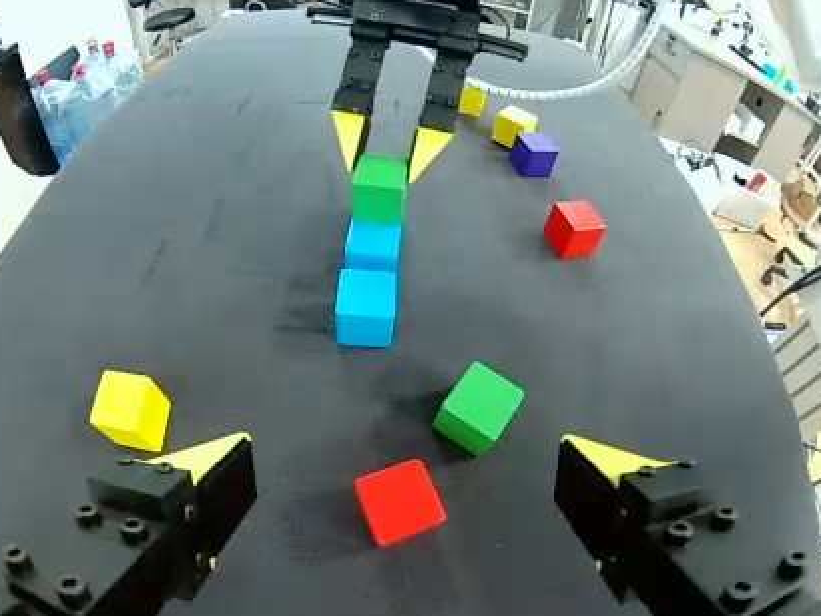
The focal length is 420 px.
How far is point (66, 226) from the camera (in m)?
0.27
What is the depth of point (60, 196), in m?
0.29
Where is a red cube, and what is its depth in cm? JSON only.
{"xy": [399, 503], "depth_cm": 15.3}
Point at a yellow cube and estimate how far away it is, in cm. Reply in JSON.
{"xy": [130, 413], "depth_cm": 16.0}
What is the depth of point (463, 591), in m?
0.15
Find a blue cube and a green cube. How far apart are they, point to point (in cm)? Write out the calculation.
Blue cube: at (365, 294), depth ~ 21.7 cm
Green cube: at (485, 399), depth ~ 18.6 cm
Difference in the image plane ~ 7.5 cm
Depth difference = 21.7 - 18.6 = 3.1 cm
Straight-line distance = sqrt(difference in the image plane**2 + depth difference**2) = sqrt(7.5**2 + 3.1**2) = 8.1 cm
